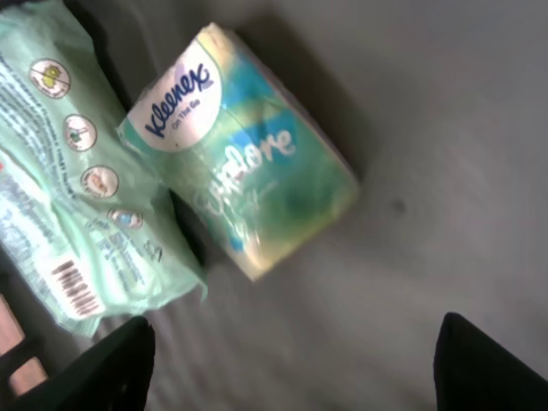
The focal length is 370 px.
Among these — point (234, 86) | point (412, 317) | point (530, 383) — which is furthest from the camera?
point (412, 317)

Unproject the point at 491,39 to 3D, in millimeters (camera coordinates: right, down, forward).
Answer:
(74, -57, 124)

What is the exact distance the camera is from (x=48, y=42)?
0.401 ft

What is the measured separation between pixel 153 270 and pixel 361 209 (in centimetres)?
8.6

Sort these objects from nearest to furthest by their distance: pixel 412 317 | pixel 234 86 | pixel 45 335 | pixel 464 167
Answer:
pixel 234 86 < pixel 464 167 < pixel 412 317 < pixel 45 335

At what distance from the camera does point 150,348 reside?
0.299 feet

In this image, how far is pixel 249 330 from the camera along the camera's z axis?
0.572 feet

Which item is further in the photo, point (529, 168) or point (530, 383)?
point (529, 168)

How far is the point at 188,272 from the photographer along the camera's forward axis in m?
0.14

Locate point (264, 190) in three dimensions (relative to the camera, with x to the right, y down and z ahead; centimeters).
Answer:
(-0.3, -0.5, 12.1)

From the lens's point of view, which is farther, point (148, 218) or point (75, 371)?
point (148, 218)

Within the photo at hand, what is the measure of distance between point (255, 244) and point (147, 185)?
48 millimetres

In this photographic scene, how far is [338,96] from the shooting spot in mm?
137

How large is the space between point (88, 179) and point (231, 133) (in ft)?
0.19

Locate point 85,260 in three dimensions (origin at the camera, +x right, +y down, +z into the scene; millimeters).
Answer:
(-77, 23, 153)

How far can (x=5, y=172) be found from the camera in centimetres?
14.2

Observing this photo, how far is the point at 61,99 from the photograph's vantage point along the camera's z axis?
0.416 feet

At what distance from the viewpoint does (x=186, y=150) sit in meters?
0.12

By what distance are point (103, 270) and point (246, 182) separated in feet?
0.25

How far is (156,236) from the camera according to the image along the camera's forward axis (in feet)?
0.46

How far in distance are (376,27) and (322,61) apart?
0.02 m

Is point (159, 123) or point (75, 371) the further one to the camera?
point (159, 123)
